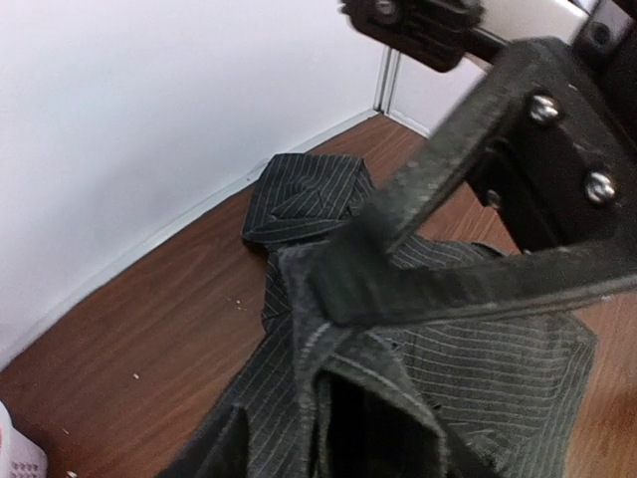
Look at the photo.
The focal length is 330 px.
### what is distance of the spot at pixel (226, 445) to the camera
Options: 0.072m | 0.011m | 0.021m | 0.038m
0.072m

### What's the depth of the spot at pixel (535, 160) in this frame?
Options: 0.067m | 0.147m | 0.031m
0.067m

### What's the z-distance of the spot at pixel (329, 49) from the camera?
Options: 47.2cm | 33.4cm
47.2cm

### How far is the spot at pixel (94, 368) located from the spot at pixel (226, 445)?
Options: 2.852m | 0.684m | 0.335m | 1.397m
0.335m

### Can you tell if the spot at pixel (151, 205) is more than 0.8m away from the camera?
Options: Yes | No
No

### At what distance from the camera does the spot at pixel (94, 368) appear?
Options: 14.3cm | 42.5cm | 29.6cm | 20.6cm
29.6cm

